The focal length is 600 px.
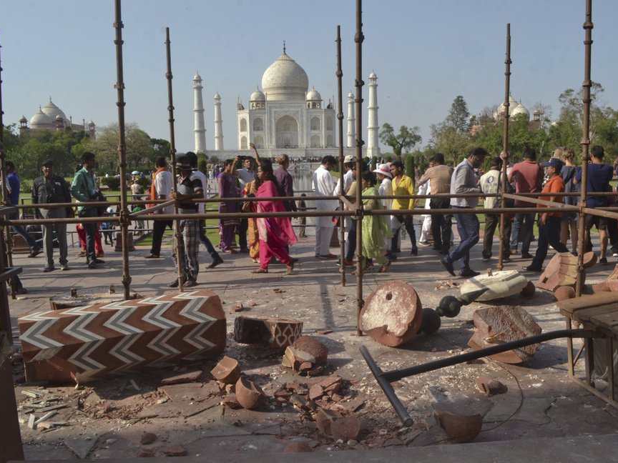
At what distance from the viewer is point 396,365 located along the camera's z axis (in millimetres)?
4093

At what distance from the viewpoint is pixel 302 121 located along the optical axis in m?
73.3

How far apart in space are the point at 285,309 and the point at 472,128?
61266 mm

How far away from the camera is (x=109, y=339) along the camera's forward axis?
3.80m

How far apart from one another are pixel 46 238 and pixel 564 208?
241 inches

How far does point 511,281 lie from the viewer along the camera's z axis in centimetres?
550

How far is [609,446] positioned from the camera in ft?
7.82

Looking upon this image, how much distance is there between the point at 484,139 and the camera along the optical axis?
150 feet

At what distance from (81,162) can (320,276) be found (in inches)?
151

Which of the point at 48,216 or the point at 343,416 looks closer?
the point at 343,416

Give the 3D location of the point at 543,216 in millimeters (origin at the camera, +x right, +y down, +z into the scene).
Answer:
(2713, -169, 6829)

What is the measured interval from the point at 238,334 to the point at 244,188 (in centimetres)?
499

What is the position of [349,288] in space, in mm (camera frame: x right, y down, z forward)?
(438, 616, 6453)

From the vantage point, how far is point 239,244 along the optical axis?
9.62 meters

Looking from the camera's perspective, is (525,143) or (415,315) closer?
(415,315)

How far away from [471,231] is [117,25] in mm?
4144

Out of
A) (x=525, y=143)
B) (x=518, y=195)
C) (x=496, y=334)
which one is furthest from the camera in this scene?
(x=525, y=143)

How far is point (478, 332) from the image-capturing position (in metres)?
4.27

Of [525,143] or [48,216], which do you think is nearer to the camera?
[48,216]

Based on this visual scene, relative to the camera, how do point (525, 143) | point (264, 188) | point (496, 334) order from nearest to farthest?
point (496, 334) → point (264, 188) → point (525, 143)

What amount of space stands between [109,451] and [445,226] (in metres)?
6.38

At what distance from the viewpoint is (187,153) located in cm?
727

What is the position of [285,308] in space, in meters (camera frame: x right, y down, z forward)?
(-0.22, 0.73, 5.68)
